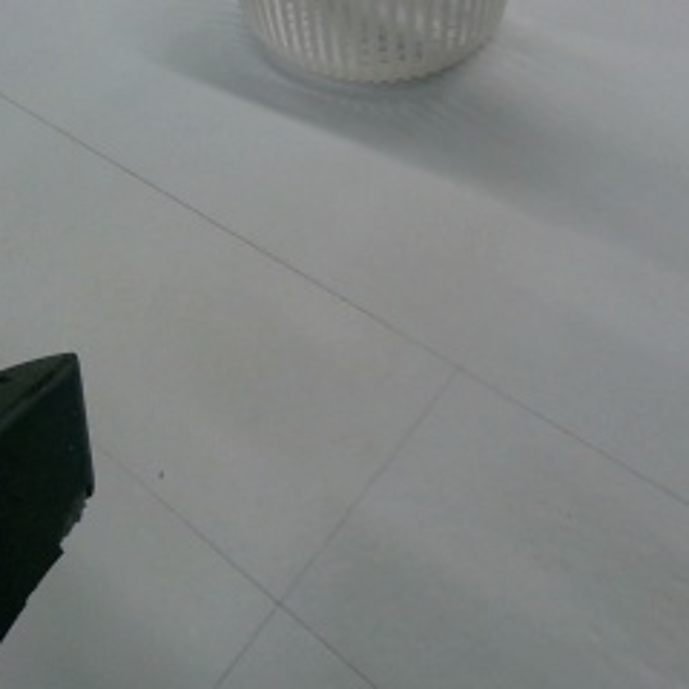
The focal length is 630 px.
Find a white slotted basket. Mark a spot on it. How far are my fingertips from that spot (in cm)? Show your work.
Where the fingertips would meet: at (386, 380), depth ≈ 11.2 cm
White slotted basket: at (354, 38), depth ≈ 25.3 cm
Ahead = object depth - fingertip depth = 25.3 - 11.2 = 14.1 cm
Right of the fingertips ≈ -0.2 cm
Down from the fingertips ≈ -13.1 cm
Total distance = √(ahead² + right² + down²) = √(14.1² + (-0.2)² + (-13.1)²) = 19.2 cm
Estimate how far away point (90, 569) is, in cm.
18.9
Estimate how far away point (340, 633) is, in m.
0.174
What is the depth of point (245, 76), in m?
0.293
